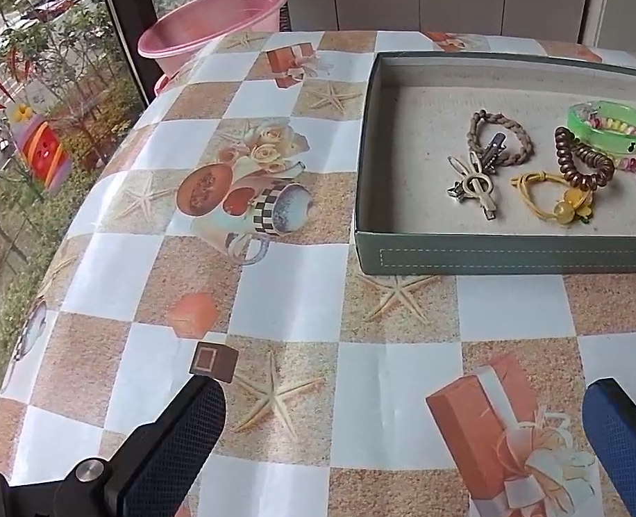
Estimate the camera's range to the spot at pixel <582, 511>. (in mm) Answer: The camera sees the spot at pixel <582, 511> at a depth of 140 millimeters.
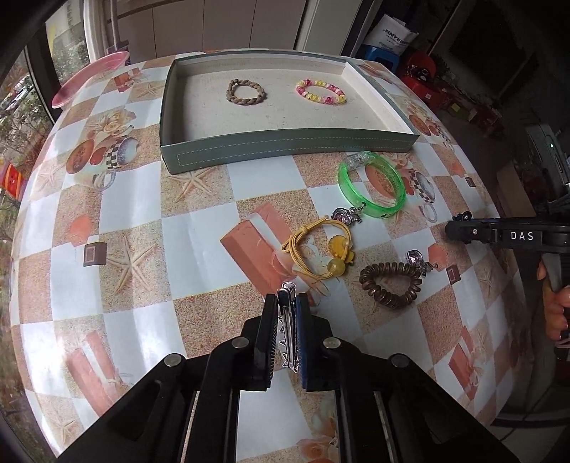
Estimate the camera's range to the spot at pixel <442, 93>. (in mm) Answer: The camera sees the spot at pixel <442, 93> at a depth of 1309 millimeters.
